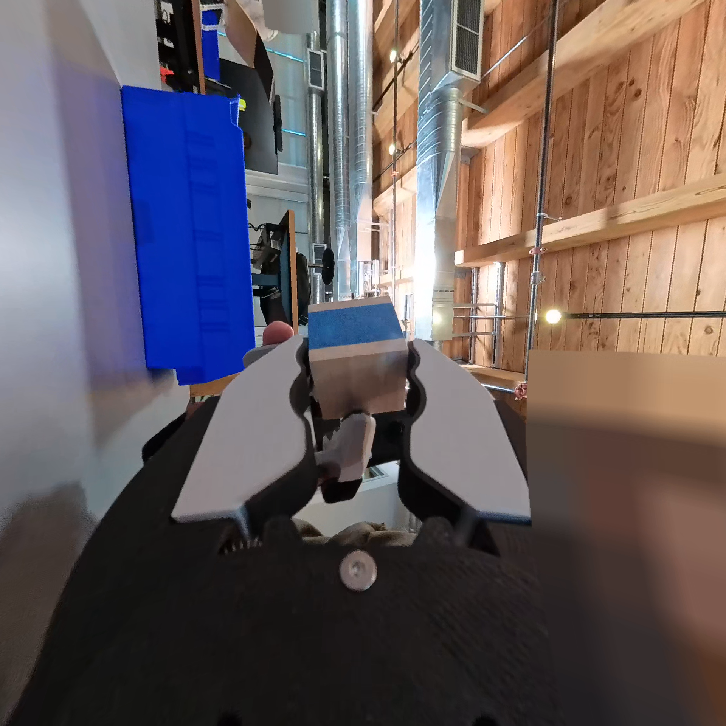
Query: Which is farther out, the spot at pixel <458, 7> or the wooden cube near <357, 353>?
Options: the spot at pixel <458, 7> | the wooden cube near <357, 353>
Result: the spot at pixel <458, 7>
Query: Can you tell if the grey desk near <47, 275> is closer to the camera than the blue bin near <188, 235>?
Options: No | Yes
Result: Yes
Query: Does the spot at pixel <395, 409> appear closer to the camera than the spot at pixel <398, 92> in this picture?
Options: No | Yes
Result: Yes
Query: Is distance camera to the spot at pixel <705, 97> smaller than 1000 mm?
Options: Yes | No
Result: No
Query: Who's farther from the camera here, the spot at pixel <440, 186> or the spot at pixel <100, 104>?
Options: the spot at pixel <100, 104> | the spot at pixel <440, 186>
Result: the spot at pixel <440, 186>
